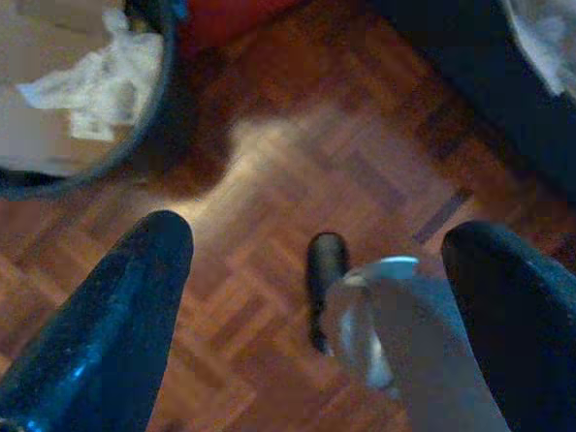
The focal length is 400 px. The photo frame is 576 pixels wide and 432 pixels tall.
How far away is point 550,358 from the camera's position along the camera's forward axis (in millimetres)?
63

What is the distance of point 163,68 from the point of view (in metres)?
0.369

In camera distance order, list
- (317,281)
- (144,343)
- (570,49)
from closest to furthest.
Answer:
(144,343), (570,49), (317,281)

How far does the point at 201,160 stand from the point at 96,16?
248 mm

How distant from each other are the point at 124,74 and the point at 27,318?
0.444 meters

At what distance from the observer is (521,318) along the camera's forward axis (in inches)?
2.79

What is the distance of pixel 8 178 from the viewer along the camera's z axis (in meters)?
0.420

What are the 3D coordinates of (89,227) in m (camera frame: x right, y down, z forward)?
(-0.327, 0.018, 0.639)

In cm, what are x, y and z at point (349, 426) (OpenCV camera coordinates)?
(10.3, 35.6, 65.6)

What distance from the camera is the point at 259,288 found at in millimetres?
646

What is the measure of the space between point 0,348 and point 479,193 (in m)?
0.832

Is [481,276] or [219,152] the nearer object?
[481,276]

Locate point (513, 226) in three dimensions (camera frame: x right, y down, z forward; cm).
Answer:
(38.1, 1.7, 65.8)

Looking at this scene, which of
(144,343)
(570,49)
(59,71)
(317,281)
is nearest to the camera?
(144,343)

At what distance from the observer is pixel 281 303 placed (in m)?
0.647

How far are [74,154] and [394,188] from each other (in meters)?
0.475

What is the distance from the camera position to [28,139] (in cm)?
47.7

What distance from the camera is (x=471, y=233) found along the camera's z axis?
0.304 feet

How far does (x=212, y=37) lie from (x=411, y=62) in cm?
32.4

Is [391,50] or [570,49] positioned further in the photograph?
[391,50]

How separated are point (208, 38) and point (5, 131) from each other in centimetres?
30.2

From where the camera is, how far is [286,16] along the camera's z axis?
2.090 ft

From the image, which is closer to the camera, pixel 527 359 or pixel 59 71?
pixel 527 359
